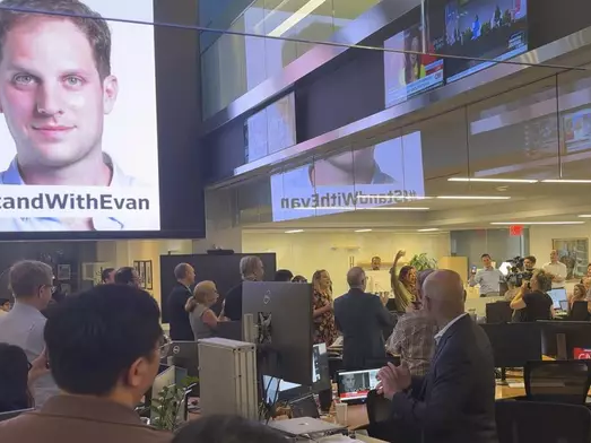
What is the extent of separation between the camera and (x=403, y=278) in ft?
22.9

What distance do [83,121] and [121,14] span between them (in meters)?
4.90

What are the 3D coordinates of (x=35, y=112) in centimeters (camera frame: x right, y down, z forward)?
(-304, -127, 791)

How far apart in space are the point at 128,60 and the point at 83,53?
0.60m

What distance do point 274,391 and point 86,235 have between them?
19.3 feet

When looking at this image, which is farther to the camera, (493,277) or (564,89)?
(493,277)

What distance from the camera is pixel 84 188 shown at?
27.2ft

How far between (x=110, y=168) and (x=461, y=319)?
6.44 meters

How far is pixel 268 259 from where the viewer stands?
9.76m

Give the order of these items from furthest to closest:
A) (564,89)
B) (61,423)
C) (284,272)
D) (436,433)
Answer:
(284,272) > (564,89) > (436,433) > (61,423)

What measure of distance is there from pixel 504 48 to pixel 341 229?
470cm

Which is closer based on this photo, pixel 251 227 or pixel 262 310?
pixel 262 310

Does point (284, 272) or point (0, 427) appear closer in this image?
point (0, 427)

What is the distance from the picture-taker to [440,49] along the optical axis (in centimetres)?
496

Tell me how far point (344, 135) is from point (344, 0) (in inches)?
47.9

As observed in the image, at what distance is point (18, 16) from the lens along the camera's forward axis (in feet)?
22.1

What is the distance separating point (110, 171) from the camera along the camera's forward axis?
840 centimetres

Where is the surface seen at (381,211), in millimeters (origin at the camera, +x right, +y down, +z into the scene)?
(947, -106, 7490)

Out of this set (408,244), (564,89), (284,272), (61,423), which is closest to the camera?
(61,423)

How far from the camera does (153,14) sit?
3560 millimetres

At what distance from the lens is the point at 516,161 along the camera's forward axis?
5374mm

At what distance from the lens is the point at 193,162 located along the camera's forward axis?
977cm

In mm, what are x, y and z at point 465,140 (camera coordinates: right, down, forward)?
(1420, -677, 5692)
